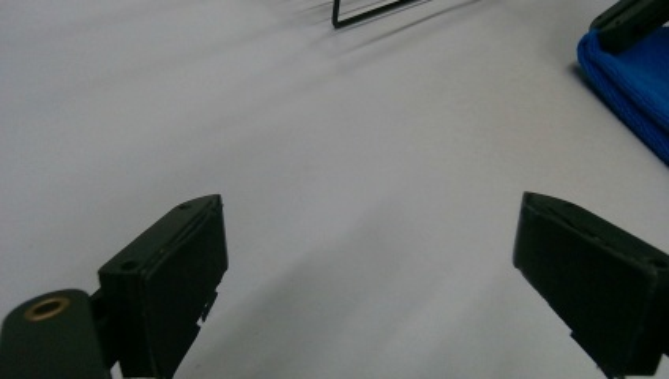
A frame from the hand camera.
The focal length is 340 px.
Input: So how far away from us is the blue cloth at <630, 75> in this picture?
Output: 23.4 cm
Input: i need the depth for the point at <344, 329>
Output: 13.2 cm
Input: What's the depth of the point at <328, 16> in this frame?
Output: 26.2 cm
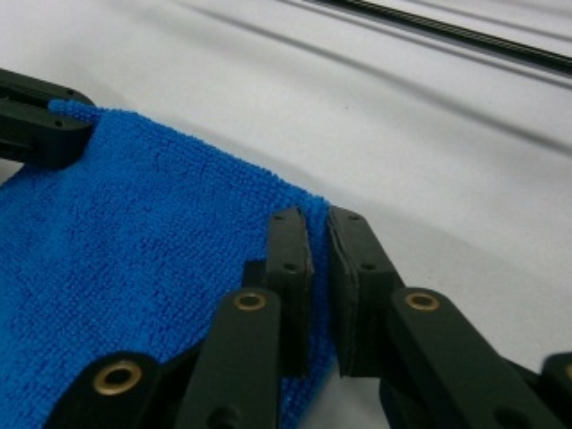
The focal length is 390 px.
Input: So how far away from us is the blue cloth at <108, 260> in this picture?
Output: 11.1 cm
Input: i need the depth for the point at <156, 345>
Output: 9.2 cm
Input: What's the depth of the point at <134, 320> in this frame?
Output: 9.7 cm
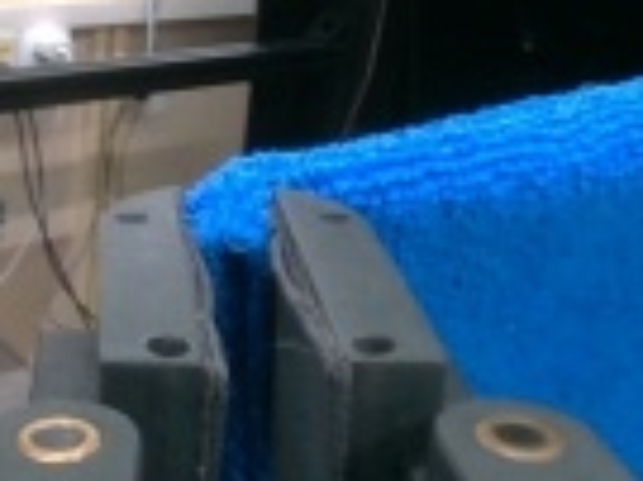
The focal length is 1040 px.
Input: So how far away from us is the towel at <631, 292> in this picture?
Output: 16.6 cm
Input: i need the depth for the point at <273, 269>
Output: 9.8 cm
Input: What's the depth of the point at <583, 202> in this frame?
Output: 15.0 cm
